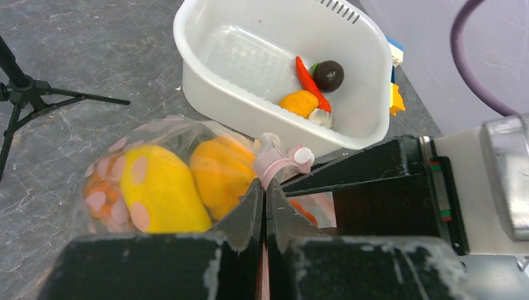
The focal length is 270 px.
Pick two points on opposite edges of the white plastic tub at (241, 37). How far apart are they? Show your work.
Actual size ≈ 34.7 cm
Opposite edges: (183, 78), (390, 78)
Size in the image = 390 − 183 = 207 px
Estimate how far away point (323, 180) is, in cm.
16.7
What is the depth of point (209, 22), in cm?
47.2
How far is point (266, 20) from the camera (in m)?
0.54
